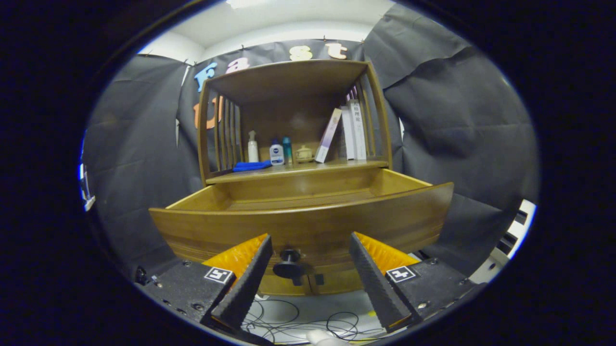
Input: What's the z-distance of the white pump bottle at [252, 148] from the camera, in meters? Leave out the unit.
Output: 0.703
Input: What's the camera depth reading for the countertop at [298, 169], in meters? Leave out the unit.
Output: 0.444
Input: Taking the spot at [306, 188] as the closer one, how much farther is the teal bottle at [287, 150], in meters? Leave out the unit.
Output: 0.246
Input: More than 0.4 m between the camera and the spot at [347, 231]? (yes/no)
Output: no
Input: i need the depth for the spot at [207, 241]
[meters] Leave out the unit.
Output: 0.162
Input: Say the depth of the spot at [410, 164]. [meters] Leave out the unit.
Output: 0.903
